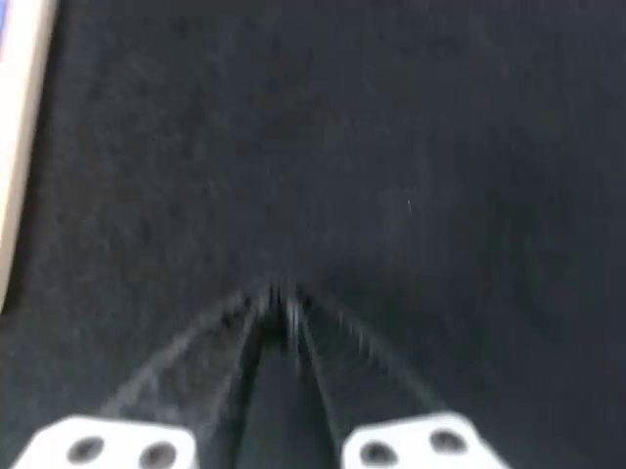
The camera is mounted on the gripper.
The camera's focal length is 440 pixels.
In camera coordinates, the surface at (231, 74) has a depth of 16.5 centimetres.
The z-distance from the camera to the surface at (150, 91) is 15.9 centimetres.
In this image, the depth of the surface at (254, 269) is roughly 14.9 centimetres.
